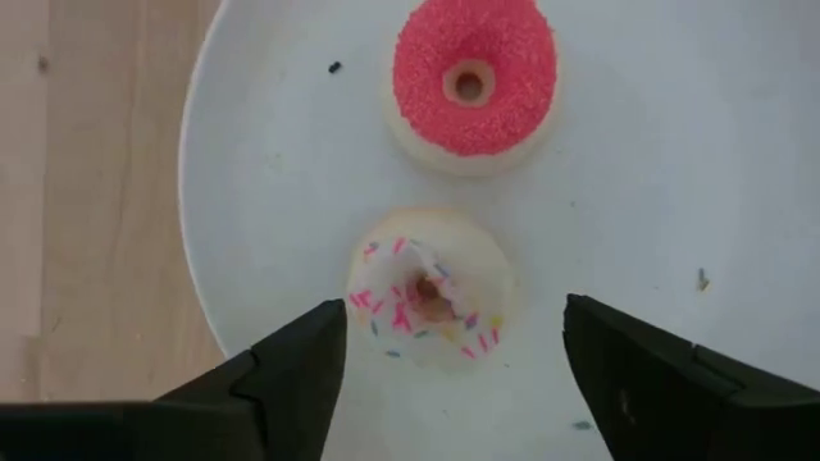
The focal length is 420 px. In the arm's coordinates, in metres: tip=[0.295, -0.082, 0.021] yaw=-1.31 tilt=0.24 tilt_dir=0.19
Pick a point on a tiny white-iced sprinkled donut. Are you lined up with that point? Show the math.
Tiny white-iced sprinkled donut: at (431, 288)
Spot straight below the gripper: (447, 296)
Gap right in the image ≈ -0.005 m
Gap up in the image ≈ 0.002 m
Image right, in the arm's axes = (cos(yaw), sin(yaw)) = (cos(-1.31), sin(-1.31)) = (0.258, -0.966)
Image up, in the arm's axes = (-sin(yaw), cos(yaw)) = (0.966, 0.258)
Move = gap right × image right + gap up × image up = -0.005 × (0.258, -0.966) + 0.002 × (0.966, 0.258) = (0.001, 0.005) m
Goal = tip + move = (0.295, -0.082) + (0.001, 0.005) = (0.296, -0.077) m
Length of the move = √(0.001² + 0.005²) = 0.005 m
Lined up (within 0.02 m)? 0.005 < 0.02, so yes
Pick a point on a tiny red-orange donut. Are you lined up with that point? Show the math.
Tiny red-orange donut: at (473, 85)
Spot straight below the gripper: (447, 296)
Gap right in the image ≈ 0.006 m
Gap up in the image ≈ 0.058 m
Image right, in the arm's axes = (cos(yaw), sin(yaw)) = (cos(-1.31), sin(-1.31)) = (0.258, -0.966)
Image up, in the arm's axes = (-sin(yaw), cos(yaw)) = (0.966, 0.258)
Move = gap right × image right + gap up × image up = 0.006 × (0.258, -0.966) + 0.058 × (0.966, 0.258) = (0.058, 0.009) m
Goal = tip + move = (0.295, -0.082) + (0.058, 0.009) = (0.353, -0.073) m
Length of the move = √(0.058² + 0.009²) = 0.059 m
Lined up (within 0.02 m)? 0.059 ≥ 0.02, so no
